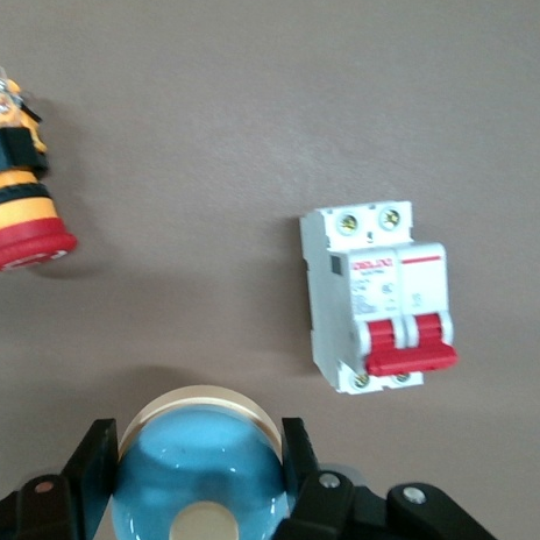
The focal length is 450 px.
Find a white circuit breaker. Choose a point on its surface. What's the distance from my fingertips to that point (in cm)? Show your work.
Where the fingertips would meet: pixel (197, 439), depth ≈ 16.4 cm
White circuit breaker: pixel (378, 282), depth ≈ 15.7 cm
Ahead = object depth - fingertip depth = 15.7 - 16.4 = -0.7 cm
Right of the fingertips ≈ 6.4 cm
Down from the fingertips ≈ -5.7 cm
Straight-line distance = sqrt(ahead^2 + right^2 + down^2) = sqrt((-0.7)^2 + 6.4^2 + (-5.7)^2) = 8.6 cm
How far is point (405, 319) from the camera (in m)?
0.158
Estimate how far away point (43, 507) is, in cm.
10.4
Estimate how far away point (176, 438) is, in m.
0.140
